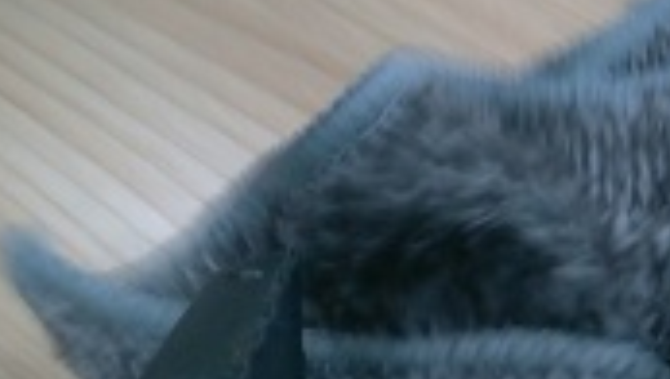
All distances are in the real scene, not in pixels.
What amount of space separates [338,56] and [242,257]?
7.5 cm

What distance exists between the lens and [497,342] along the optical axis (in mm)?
106

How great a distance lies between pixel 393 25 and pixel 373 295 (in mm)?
93

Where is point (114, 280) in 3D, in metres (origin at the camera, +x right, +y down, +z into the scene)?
(-0.037, 0.016, 0.147)

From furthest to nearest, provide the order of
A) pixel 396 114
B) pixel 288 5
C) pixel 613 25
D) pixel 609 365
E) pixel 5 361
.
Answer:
pixel 288 5
pixel 613 25
pixel 5 361
pixel 396 114
pixel 609 365

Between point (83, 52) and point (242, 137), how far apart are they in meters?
0.043

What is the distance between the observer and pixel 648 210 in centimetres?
11.7

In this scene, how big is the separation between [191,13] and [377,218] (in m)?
0.100

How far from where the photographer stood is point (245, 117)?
7.12 inches

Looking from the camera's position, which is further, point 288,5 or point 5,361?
point 288,5

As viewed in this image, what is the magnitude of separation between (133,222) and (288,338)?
0.080 meters

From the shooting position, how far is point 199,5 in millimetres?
202

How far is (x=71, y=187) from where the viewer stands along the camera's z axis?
171 millimetres

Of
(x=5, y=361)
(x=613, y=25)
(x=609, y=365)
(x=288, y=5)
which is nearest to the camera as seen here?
(x=609, y=365)

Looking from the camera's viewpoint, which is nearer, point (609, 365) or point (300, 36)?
point (609, 365)

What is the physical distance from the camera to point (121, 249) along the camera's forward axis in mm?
162

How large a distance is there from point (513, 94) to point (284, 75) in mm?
65

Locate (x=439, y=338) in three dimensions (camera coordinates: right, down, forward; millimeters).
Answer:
(14, 20, 113)

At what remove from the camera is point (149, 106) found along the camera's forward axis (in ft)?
0.602

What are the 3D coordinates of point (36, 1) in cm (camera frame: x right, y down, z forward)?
(-6.7, -4.2, 20.4)

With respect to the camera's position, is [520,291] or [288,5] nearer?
[520,291]

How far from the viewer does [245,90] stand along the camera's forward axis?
0.185m

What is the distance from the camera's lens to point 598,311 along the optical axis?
108 mm
